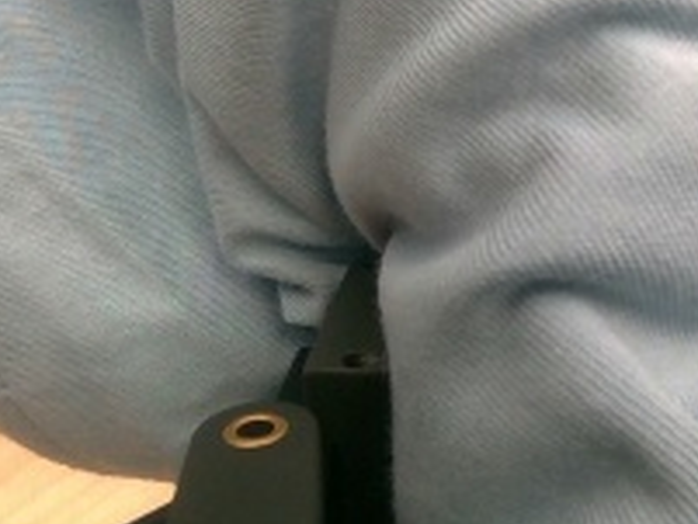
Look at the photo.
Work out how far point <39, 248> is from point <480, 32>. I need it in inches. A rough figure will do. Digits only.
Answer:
2
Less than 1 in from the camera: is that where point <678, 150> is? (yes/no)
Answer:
no
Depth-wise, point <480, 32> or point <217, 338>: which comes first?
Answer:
point <480, 32>
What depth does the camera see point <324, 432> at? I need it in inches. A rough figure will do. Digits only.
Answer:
3
